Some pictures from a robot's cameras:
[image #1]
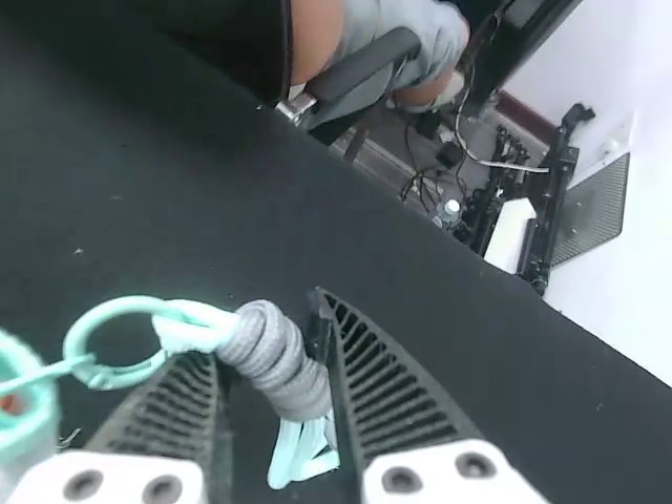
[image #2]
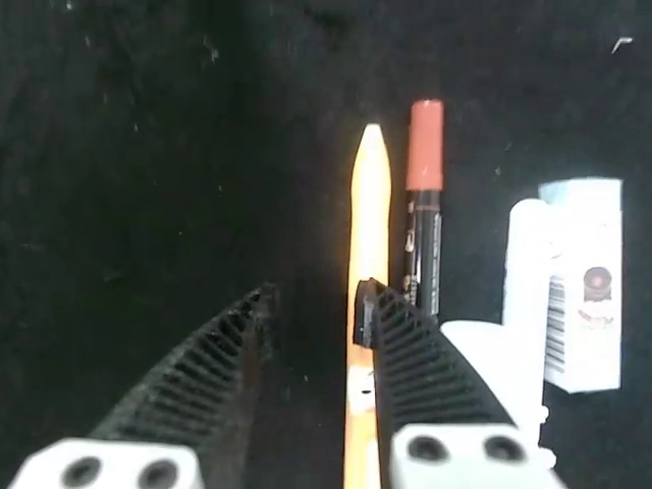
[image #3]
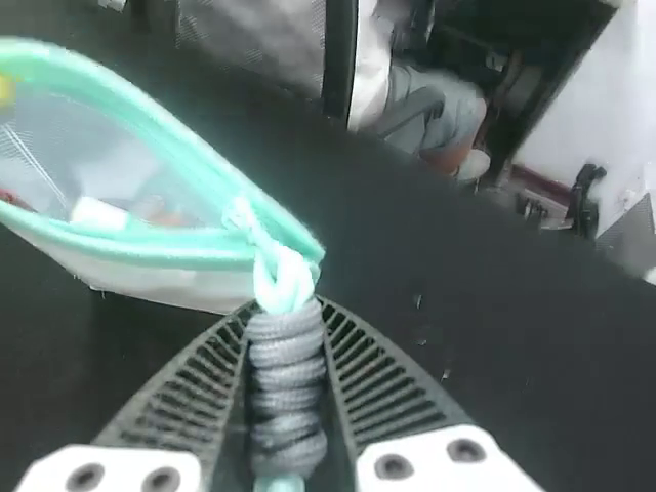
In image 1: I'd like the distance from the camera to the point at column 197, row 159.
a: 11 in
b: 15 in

b: 15 in

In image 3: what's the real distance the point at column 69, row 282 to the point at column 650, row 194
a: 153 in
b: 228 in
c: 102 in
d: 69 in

d: 69 in

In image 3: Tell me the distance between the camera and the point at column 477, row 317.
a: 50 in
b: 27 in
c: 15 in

c: 15 in

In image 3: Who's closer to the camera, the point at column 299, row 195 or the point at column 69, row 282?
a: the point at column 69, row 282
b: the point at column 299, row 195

a: the point at column 69, row 282

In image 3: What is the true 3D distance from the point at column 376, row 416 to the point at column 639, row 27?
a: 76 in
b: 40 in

a: 76 in

